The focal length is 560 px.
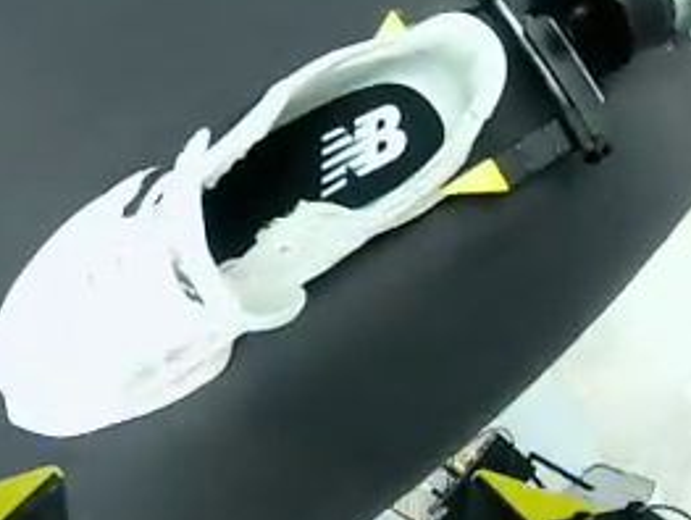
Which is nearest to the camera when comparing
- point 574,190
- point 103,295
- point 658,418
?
point 103,295

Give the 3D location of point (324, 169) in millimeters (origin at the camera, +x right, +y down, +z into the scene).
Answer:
(-10, -46, 280)

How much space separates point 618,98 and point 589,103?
126 millimetres

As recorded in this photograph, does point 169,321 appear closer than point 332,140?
Yes

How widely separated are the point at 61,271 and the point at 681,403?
5.024ft

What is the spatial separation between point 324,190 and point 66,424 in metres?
0.174

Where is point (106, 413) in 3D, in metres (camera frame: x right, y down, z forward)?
(-0.114, 0.074, 0.242)

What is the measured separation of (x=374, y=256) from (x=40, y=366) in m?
0.192

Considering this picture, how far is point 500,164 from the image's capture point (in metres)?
0.294

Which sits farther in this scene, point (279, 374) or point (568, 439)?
point (568, 439)

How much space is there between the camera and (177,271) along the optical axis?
0.222 meters

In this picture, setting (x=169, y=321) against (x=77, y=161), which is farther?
(x=77, y=161)

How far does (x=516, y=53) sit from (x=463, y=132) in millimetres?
93

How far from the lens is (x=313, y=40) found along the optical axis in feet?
1.086

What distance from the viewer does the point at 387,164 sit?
284mm

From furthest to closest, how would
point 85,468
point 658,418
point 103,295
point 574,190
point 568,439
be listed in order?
1. point 658,418
2. point 568,439
3. point 574,190
4. point 85,468
5. point 103,295

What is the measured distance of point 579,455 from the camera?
105.4cm

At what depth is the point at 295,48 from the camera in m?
0.328

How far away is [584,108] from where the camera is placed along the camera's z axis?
0.284m

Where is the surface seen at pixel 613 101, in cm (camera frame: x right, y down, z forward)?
(20.8, -12.1, 37.7)

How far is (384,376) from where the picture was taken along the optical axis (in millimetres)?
316

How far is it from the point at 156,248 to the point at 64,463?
0.511 ft

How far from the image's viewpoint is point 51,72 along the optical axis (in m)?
0.295
